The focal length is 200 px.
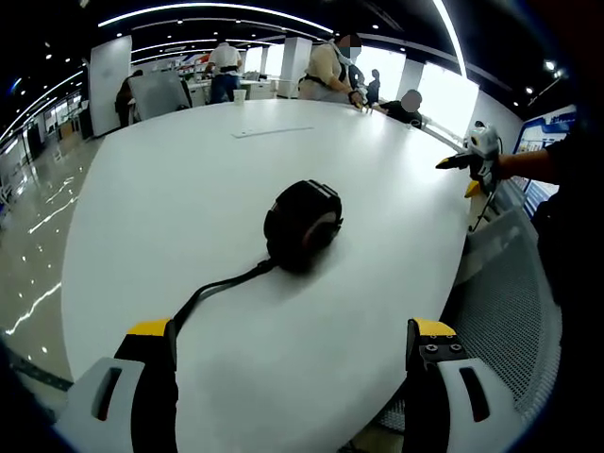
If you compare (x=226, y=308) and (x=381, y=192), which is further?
(x=381, y=192)

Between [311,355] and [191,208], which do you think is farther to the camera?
[191,208]

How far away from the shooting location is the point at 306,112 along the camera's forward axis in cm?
86.2

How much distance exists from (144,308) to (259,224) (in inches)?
7.32

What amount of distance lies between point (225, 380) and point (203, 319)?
0.064 m

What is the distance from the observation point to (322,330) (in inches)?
7.23

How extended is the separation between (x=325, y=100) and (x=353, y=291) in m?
1.583

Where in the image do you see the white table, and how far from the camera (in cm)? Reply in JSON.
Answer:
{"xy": [190, 160], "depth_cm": 37.9}

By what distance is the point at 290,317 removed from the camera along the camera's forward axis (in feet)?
0.618

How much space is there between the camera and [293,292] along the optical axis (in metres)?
0.209

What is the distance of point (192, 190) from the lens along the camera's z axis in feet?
1.001

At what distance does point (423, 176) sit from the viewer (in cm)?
55.6

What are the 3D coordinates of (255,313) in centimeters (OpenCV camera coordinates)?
(-4.4, 8.0, 18.4)

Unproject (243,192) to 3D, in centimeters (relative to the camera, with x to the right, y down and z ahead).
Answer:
(-9.3, -6.7, 31.9)

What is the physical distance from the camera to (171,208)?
26.5cm

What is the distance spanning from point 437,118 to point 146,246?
194.81 inches

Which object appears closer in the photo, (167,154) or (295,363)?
(295,363)

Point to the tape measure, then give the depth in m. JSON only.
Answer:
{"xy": [302, 226], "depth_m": 0.180}

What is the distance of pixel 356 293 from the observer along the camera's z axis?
0.723ft
